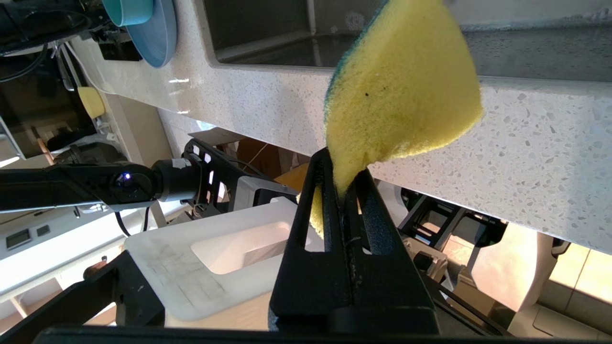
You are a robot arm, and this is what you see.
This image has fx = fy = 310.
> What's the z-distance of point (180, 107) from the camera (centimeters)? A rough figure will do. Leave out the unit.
61
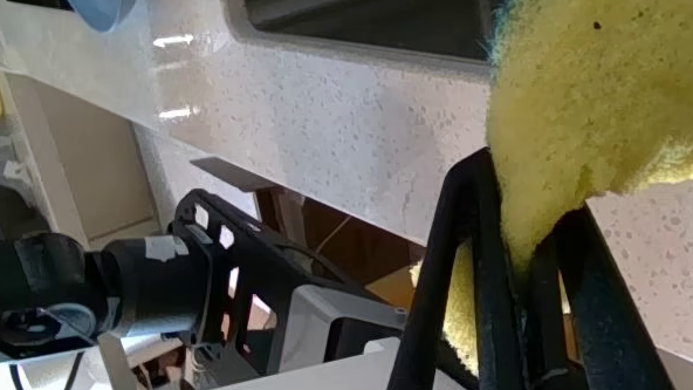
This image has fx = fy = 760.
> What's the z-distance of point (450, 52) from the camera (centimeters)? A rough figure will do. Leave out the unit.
37
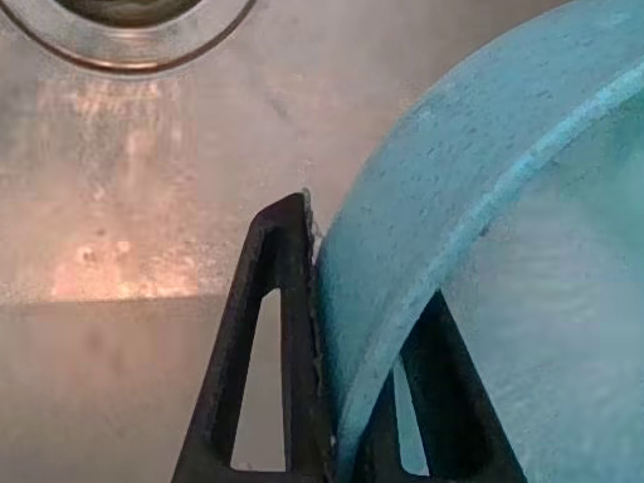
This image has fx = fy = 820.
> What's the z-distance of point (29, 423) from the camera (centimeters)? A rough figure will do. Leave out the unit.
32
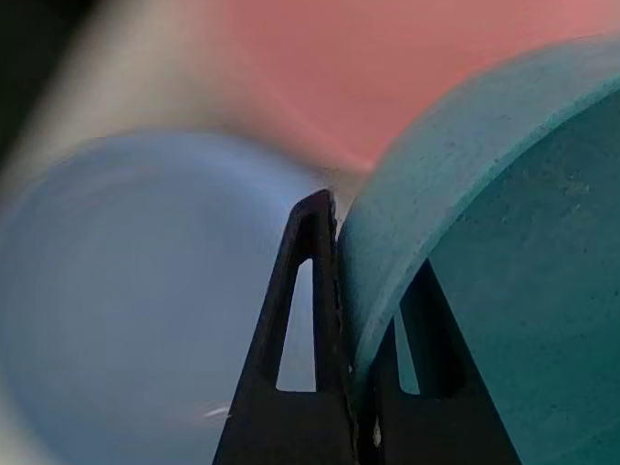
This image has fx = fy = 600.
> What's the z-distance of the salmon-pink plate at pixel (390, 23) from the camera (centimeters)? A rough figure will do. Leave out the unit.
32
